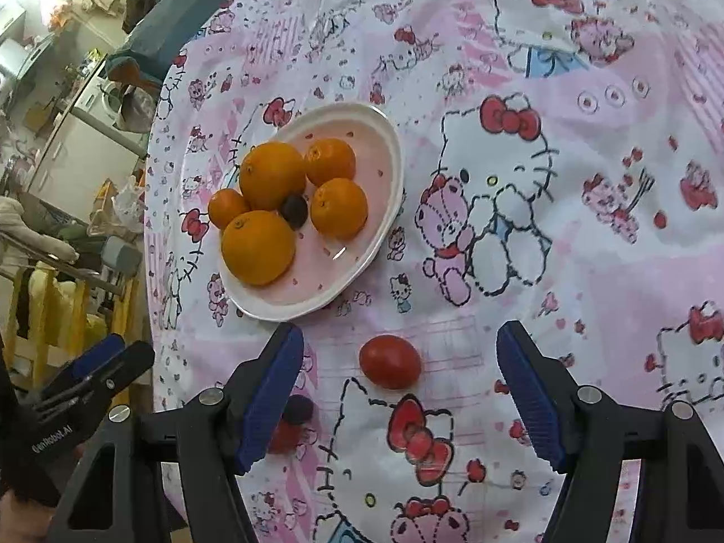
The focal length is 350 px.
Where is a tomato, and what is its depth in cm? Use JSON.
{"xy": [390, 362], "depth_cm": 18.6}
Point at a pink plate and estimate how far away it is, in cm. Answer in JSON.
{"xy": [324, 267], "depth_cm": 26.1}
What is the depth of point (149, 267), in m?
0.405
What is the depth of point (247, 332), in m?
0.264
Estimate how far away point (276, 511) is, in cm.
17.9
